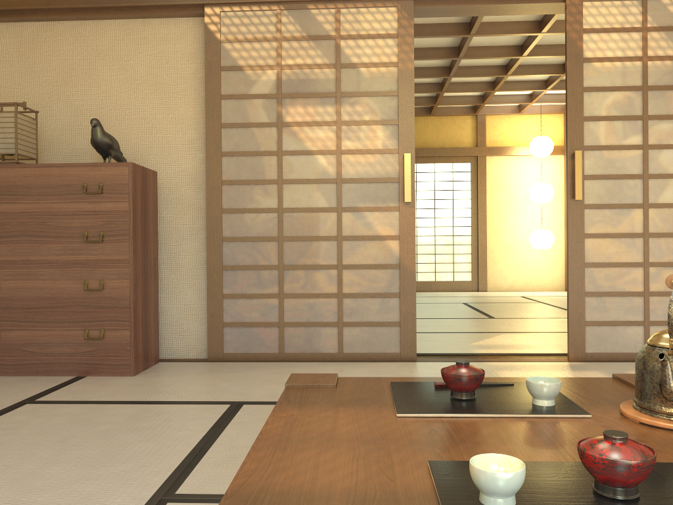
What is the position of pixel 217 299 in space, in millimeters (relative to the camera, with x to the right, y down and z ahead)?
(-752, 298, 3695)

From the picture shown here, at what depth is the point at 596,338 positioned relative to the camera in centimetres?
360

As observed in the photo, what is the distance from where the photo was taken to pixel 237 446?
81.2 inches

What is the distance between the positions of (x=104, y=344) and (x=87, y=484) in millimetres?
1615

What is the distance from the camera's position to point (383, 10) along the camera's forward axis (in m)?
3.65

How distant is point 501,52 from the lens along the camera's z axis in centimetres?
670

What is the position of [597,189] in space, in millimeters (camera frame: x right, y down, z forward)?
(1611, -391, 3593)

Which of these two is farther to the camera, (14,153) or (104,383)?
(14,153)

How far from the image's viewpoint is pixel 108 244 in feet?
10.6

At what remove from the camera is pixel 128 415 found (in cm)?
246

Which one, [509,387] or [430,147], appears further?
[430,147]

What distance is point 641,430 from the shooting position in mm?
1113

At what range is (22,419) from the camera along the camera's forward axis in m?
2.42

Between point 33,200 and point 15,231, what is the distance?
0.20 metres

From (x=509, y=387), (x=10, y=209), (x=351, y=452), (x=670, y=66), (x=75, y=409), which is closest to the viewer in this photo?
(x=351, y=452)

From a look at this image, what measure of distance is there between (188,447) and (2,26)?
10.9 feet

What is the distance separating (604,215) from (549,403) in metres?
2.67

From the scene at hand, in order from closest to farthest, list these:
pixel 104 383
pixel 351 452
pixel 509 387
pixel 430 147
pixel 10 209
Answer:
1. pixel 351 452
2. pixel 509 387
3. pixel 104 383
4. pixel 10 209
5. pixel 430 147

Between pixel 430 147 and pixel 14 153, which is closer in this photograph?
pixel 14 153

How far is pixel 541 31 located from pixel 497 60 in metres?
1.32

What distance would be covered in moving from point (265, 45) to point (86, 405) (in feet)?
7.74

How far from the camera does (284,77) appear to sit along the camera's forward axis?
3.68 metres

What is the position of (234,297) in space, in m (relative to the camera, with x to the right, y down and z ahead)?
(-0.65, 0.29, 3.69)
